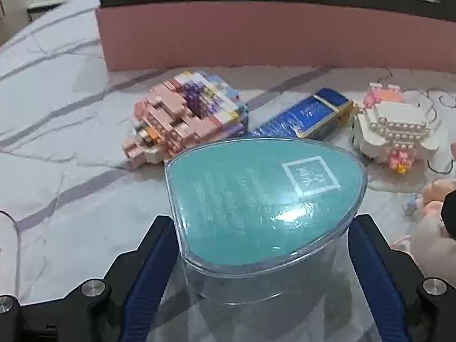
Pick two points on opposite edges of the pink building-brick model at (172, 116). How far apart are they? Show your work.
True size ≈ 5.1 cm
Edges: (135, 130), (238, 92)
Apparent size = sqrt((238 - 135)^2 + (130 - 92)^2) = 110 px
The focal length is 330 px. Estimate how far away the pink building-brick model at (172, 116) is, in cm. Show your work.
Distance = focal length * true size / apparent size = 330 * 5.1 / 110 = 15.3 cm
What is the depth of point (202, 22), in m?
0.18
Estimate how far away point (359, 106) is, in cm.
17.7
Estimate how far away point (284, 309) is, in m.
0.11
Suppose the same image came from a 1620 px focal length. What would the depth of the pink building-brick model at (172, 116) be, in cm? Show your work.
Distance = focal length * true size / apparent size = 1620 * 5.1 / 110 = 75.1 cm
